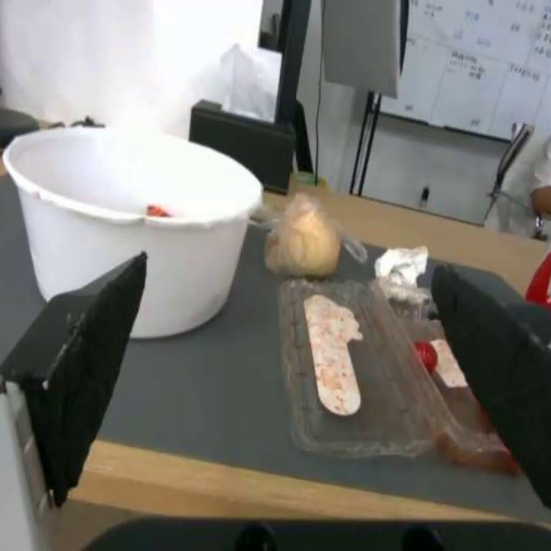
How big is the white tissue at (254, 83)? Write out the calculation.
Actual size ≈ 10.5 cm
Endpoints: (224, 79), (278, 86)
Apparent size = sqrt((278 - 224)^2 + (86 - 79)^2) = 54 px
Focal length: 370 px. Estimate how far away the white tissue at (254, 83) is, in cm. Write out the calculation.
Depth = focal length * actual size / apparent size = 370 * 10.5 / 54 = 71.9 cm
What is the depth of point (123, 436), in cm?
25.1
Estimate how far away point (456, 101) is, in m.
2.739
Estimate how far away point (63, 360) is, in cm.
8.1
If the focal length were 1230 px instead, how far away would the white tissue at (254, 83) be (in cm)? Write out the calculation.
Depth = focal length * actual size / apparent size = 1230 * 10.5 / 54 = 239.2 cm
